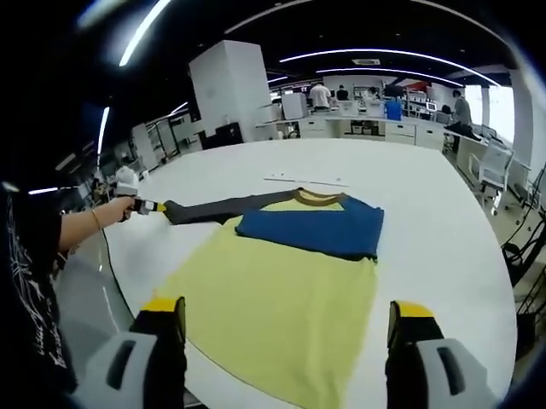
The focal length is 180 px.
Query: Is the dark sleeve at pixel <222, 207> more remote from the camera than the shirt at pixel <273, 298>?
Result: Yep
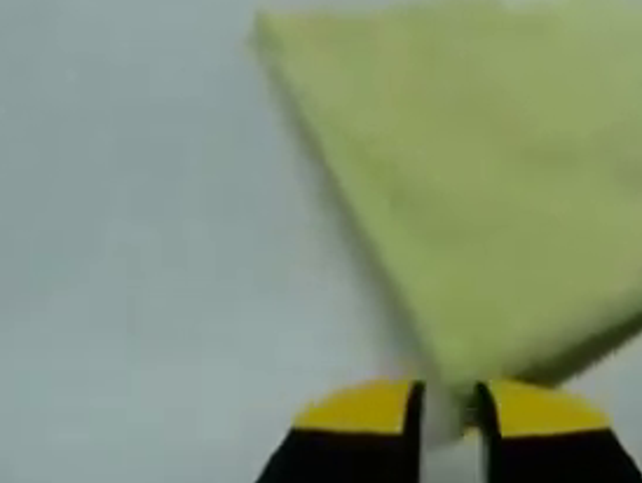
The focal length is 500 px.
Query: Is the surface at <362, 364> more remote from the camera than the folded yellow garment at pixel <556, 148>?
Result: Nope
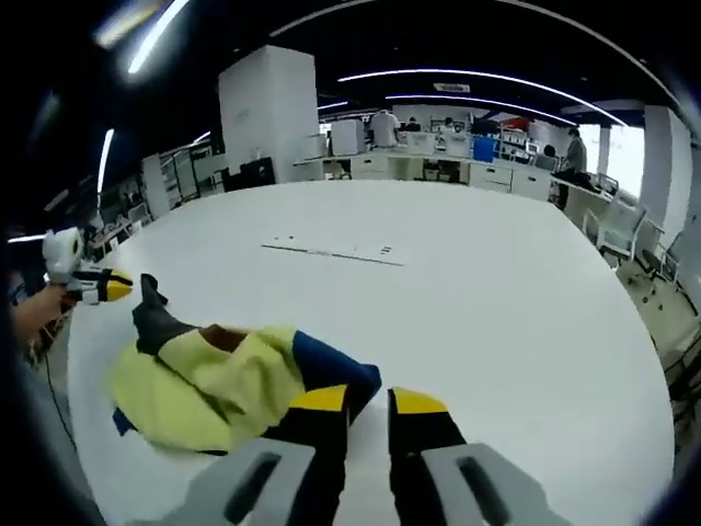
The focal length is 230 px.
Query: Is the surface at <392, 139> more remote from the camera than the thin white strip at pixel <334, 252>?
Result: Yep
